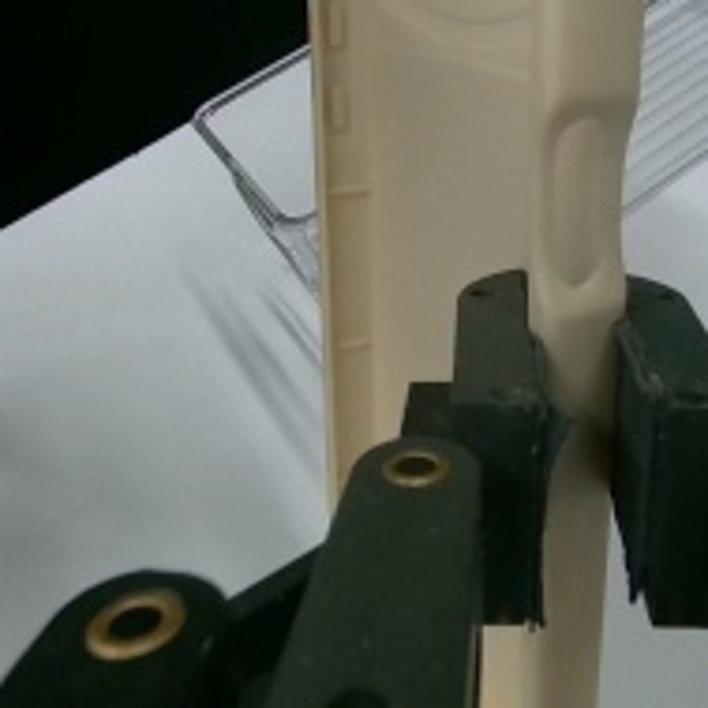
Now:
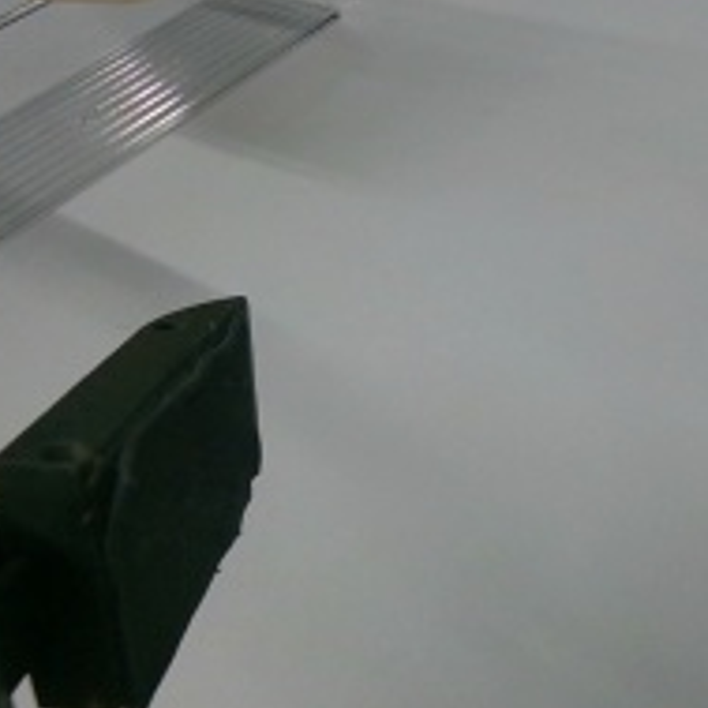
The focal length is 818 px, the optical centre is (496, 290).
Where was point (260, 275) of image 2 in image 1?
out of view
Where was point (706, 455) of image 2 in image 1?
out of view
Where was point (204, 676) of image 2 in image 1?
out of view
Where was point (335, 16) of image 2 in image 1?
out of view
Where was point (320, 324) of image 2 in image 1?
out of view
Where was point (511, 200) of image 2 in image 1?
out of view
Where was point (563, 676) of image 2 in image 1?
out of view
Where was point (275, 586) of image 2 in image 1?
out of view
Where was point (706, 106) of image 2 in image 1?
out of view
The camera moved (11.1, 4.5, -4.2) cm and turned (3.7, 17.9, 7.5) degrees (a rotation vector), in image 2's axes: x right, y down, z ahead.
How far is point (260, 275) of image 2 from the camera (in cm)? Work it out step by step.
In image 1: out of view, so can't triangulate
Depth ≈ 28.2 cm
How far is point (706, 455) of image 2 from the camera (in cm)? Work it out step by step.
In image 1: out of view, so can't triangulate
Depth ≈ 20.8 cm
